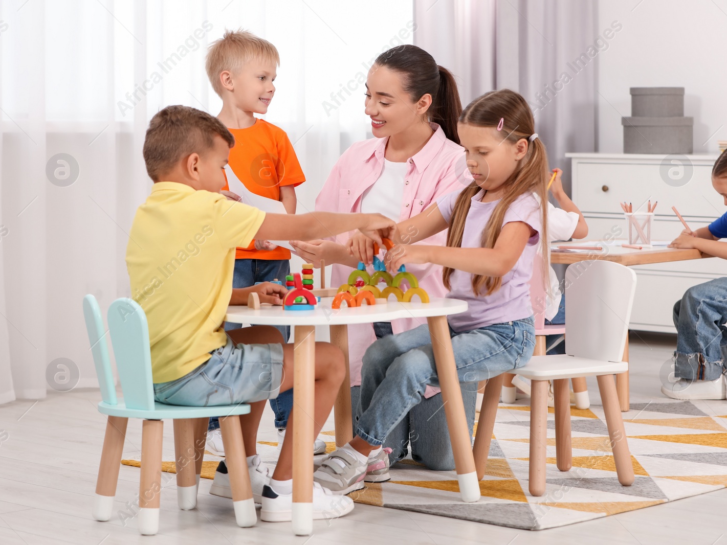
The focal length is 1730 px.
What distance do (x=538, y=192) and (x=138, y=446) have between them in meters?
1.75

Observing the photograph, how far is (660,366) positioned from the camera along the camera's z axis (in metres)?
7.95

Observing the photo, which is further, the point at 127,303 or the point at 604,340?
the point at 604,340

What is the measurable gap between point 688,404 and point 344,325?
84.3 inches

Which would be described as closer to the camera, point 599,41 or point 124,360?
point 124,360

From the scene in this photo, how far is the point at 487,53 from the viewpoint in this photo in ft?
29.6

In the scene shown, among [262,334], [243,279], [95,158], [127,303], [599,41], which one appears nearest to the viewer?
[127,303]

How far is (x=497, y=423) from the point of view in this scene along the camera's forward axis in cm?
592

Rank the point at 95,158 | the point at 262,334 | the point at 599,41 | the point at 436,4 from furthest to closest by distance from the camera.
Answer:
the point at 599,41 > the point at 436,4 > the point at 95,158 > the point at 262,334

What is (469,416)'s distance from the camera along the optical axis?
5.00m

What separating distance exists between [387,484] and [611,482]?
590mm

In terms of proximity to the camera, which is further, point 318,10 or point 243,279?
point 318,10

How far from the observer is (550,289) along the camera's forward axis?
5673mm

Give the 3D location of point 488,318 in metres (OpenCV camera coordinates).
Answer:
(0.32, 0.12, 4.36)

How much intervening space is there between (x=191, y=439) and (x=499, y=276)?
843mm

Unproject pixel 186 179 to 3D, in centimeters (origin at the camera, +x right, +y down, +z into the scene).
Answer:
(-40, -21, 393)

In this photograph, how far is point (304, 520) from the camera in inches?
148

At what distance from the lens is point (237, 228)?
3717 mm

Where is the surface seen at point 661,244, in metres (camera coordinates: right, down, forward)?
(1.16, -0.11, 6.75)

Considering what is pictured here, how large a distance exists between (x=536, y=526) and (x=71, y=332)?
11.4 feet

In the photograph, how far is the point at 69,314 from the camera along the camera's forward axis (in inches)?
274

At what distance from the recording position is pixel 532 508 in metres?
4.13

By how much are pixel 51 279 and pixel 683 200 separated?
11.1 ft
